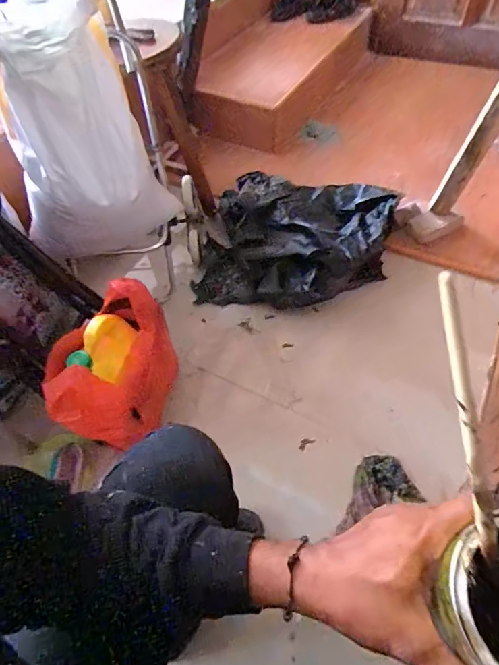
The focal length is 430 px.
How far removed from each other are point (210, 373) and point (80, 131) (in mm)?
601

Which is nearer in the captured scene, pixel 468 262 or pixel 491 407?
pixel 491 407

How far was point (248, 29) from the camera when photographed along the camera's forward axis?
1.59 m

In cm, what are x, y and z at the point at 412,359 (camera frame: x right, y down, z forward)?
(35.3, 5.8, 92.4)

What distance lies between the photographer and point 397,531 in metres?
0.30

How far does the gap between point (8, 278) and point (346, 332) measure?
751 millimetres

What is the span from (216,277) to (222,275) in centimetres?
1.6

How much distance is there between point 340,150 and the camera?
70.40 inches

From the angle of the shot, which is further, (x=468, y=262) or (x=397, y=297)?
(x=468, y=262)

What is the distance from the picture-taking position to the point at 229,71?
160.9 cm

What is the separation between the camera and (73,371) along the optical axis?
2.290ft

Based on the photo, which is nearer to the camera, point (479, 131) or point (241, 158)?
point (479, 131)

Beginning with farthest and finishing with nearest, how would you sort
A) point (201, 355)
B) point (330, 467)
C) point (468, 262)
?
1. point (468, 262)
2. point (201, 355)
3. point (330, 467)

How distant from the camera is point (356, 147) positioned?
1.77 m

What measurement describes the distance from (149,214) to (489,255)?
3.084 feet

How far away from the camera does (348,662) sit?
0.71 m

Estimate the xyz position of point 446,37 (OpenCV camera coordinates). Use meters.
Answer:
(0.836, -1.250, 1.747)

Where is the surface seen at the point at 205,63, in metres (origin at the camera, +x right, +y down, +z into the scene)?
(-0.164, -0.999, 1.544)

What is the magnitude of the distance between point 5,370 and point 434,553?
2.703ft

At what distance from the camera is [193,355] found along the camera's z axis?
106.4 cm

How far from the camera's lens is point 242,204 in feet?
4.14

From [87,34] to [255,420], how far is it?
814mm

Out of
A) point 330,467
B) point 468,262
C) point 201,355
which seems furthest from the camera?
point 468,262
